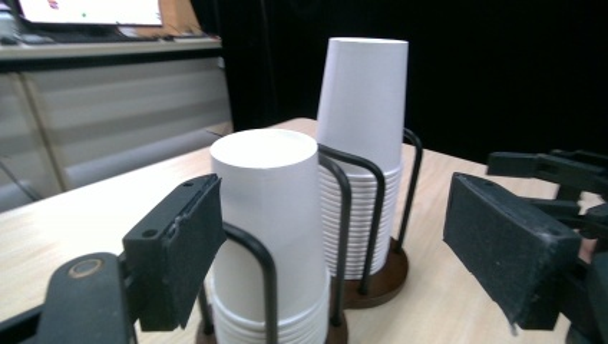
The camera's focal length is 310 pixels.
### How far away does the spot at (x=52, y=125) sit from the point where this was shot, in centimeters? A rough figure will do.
Roughly 126 cm from the viewpoint.

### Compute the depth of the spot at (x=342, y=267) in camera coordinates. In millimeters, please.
Close to 203 mm.

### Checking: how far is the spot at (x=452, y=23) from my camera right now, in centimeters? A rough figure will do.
76 cm from the camera.

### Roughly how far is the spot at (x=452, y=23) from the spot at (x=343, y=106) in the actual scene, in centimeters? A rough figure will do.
Straight line: 72 cm.

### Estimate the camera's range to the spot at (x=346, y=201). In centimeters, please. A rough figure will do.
Looks like 18 cm.

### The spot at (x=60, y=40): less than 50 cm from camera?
Nope.

